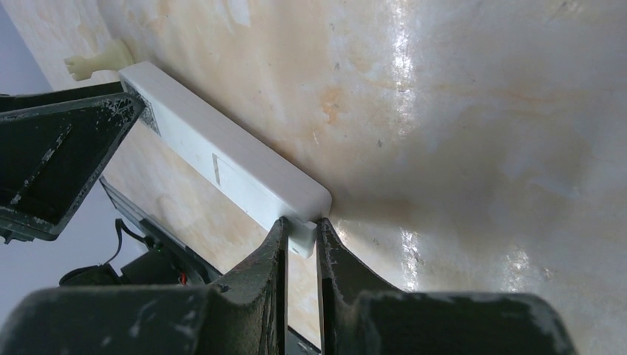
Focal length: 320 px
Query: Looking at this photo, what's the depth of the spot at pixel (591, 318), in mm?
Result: Looking through the camera, the spot at pixel (591, 318) is about 90 millimeters away.
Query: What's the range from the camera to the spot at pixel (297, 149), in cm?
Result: Relative to the camera, the spot at pixel (297, 149) sits at a depth of 14.5 centimeters.
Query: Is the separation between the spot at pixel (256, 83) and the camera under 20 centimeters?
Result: Yes
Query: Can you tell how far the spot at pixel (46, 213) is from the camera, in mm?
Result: Relative to the camera, the spot at pixel (46, 213) sits at a depth of 167 millimeters.
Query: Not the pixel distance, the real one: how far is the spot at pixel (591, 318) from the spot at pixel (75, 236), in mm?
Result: The segment joining the spot at pixel (591, 318) and the spot at pixel (75, 236) has a length of 772 millimeters.
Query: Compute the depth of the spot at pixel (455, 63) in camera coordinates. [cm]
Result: The distance from the camera to the spot at pixel (455, 63) is 8.2 centimeters.
